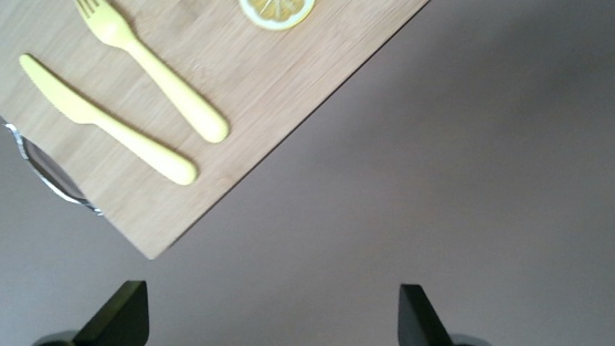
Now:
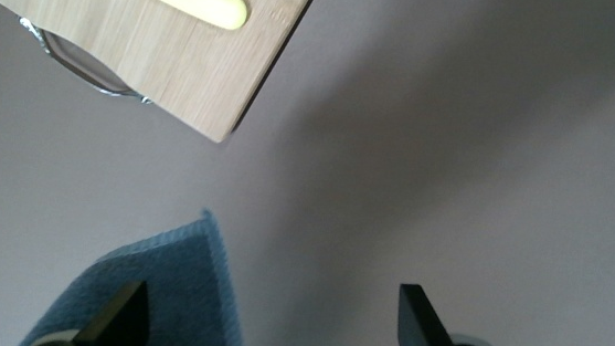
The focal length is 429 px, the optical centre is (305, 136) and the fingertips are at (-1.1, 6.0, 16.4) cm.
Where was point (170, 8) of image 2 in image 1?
[135, 155]
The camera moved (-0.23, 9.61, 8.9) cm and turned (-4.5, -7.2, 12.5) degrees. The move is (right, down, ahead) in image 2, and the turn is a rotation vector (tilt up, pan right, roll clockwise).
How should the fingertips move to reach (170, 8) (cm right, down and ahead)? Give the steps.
Same point in image 1: (135, 155)
Lens distortion: small
With the camera's turn undone = (135, 155) rotated by (4.5, 7.2, -12.5) degrees = (199, 151)
Parallax in y = 151 − 8 = 143 px
Pixels from centre = 151 − 136 = 15 px
Depth = (focal length × move down − pixels from centre × move ahead) / parallax = (429 × 9.61 − 15 × 8.9) / 143 = (4122.69 − 133.5) / 143 = 3989.19 / 143 = 27.9 cm
Right of the camera = (x − centre x) × depth / focal length = (170 − 305) × 27.9 / 429 = -8.8 cm
Down from the camera = (y − centre y) × depth / focal length = (8 − 136) × 27.9 / 429 = -8.3 cm
From the fingertips = (right, down, depth) − fingertips = (-8.8, -8.3, 27.9) − (-1.1, 6.0, 16.4) = (-7.7, -14.3, 11.5) cm
Between the fingers? no
